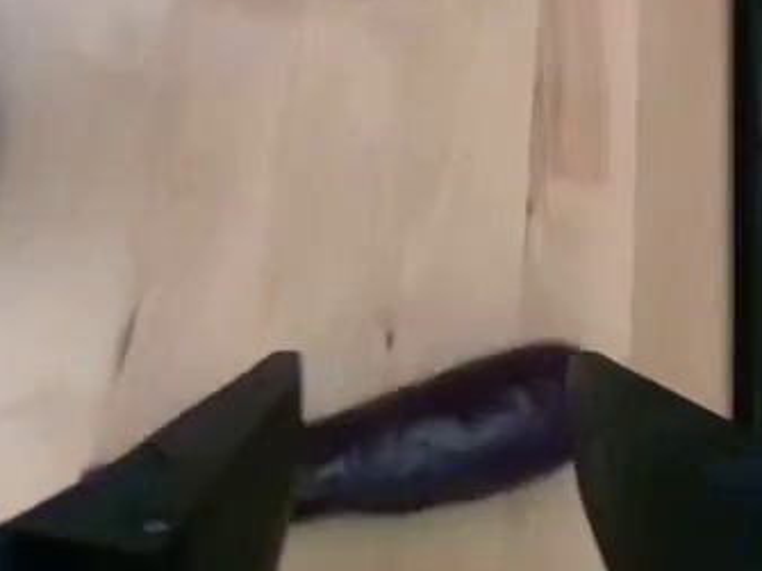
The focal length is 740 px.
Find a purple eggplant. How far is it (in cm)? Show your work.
Position in the image: (444, 431)
Endpoints: (420, 382), (455, 504)
Apparent size = √((455 - 420)² + (504 - 382)²) = 127 px
Real size ≈ 4.1 cm
Distance = focal length · real size / apparent size = 740 · 4.1 / 127 = 23.9 cm
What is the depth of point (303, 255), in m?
0.26
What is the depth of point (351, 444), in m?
0.24
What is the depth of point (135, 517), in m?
0.06
